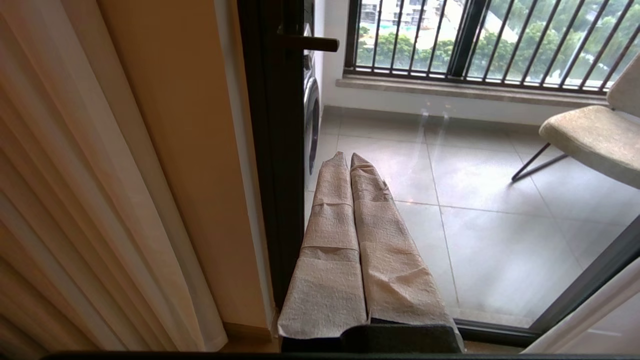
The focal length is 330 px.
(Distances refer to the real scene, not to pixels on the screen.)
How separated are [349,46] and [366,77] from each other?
21.9cm

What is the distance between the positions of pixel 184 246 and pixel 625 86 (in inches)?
84.50

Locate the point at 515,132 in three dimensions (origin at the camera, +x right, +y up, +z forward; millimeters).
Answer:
(1233, 371, 2052)

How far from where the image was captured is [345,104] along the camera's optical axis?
2.166 m

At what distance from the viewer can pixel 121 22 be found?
48.9cm

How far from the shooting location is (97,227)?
0.609 metres

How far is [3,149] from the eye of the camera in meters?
0.510

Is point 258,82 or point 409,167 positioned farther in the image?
point 409,167

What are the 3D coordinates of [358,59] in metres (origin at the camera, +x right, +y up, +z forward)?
(0.240, 0.844, 2.086)

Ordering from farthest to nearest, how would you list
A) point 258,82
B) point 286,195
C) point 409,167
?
point 409,167 > point 286,195 > point 258,82

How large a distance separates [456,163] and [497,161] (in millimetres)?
245

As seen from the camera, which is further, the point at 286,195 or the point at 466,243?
the point at 466,243

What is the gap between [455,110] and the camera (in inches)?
82.48

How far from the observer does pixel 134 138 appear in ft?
1.851

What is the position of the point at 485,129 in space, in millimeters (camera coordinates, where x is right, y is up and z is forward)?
(1054, 394, 2078)

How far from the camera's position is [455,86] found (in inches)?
79.81

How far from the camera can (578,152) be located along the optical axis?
146.7 centimetres

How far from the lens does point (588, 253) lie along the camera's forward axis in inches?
57.52

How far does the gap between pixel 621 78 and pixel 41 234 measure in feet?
7.783

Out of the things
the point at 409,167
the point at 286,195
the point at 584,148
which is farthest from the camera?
the point at 409,167

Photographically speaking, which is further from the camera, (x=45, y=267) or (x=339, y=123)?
(x=339, y=123)

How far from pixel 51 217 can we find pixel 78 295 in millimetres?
214

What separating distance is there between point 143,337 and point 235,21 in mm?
867
